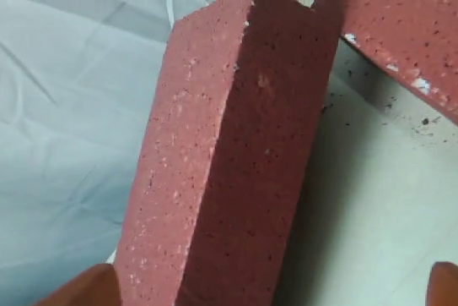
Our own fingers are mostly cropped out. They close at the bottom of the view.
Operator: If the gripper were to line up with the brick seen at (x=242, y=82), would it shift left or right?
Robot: Left.
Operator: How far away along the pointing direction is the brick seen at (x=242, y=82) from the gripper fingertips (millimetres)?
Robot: 79mm.
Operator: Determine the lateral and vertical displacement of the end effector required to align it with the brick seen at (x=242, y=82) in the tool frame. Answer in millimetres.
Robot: Left: 13mm, up: 50mm.
